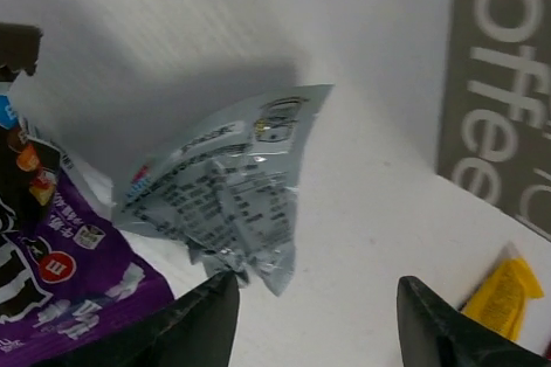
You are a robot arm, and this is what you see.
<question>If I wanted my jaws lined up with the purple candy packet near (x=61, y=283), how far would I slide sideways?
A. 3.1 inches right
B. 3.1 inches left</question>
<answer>B</answer>
